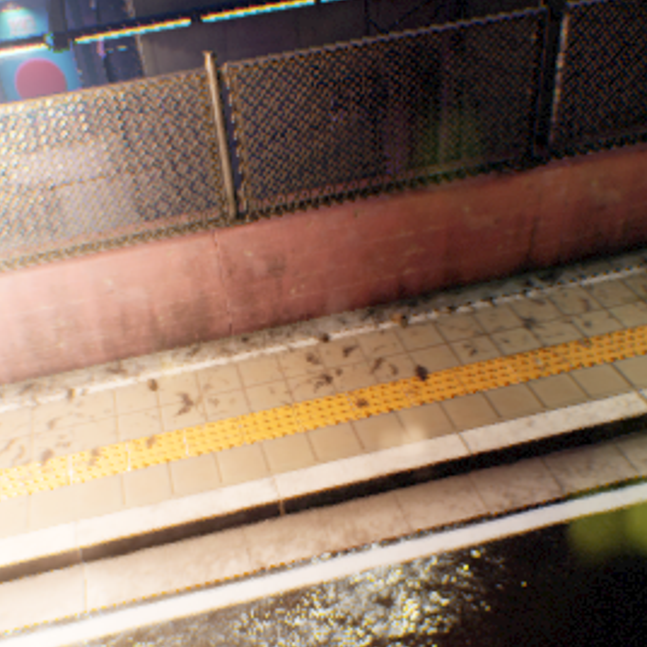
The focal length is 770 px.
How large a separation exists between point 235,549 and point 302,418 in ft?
3.85

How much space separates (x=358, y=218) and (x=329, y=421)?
1.74 meters

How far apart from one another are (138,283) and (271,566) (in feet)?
8.44

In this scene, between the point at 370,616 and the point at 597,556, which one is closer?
the point at 370,616

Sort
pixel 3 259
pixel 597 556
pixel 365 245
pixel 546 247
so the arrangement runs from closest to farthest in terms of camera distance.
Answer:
pixel 597 556 → pixel 3 259 → pixel 365 245 → pixel 546 247

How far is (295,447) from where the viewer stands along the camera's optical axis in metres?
5.55

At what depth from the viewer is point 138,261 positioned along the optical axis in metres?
6.11

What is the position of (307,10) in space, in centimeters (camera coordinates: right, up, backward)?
(-39, 626, -1651)

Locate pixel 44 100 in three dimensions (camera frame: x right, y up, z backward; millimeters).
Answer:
(-1888, 1469, -5245)

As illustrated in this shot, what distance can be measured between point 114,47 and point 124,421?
24.1 m

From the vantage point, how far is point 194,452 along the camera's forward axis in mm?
5552

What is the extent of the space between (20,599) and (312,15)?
1438 cm

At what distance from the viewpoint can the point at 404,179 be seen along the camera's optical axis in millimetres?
6343

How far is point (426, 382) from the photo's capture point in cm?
606

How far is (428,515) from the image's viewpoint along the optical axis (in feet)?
17.1

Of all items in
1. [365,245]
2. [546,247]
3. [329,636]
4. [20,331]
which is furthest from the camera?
[546,247]

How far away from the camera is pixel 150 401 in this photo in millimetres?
6098

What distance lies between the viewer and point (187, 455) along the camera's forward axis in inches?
219

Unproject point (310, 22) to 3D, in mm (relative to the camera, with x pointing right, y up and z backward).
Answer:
(-348, 6078, -16654)

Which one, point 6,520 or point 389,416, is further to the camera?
point 389,416

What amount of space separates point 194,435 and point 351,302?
1955 mm

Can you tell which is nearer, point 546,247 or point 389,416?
point 389,416

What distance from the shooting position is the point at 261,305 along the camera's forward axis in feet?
21.7
